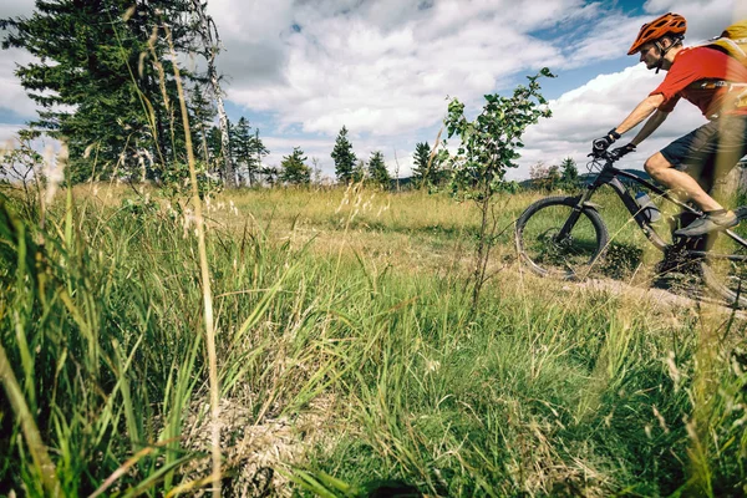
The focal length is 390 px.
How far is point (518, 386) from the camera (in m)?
1.218
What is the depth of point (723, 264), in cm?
241.4
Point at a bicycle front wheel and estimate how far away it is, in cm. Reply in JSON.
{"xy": [555, 247], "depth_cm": 280.5}
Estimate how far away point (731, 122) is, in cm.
212.2
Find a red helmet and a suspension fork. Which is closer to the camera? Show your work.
Red helmet: pixel (659, 30), depth: about 227.8 cm
Suspension fork: pixel (574, 214), depth: about 270.4 cm
Comparison: 227.8 < 270.4
Closer: red helmet
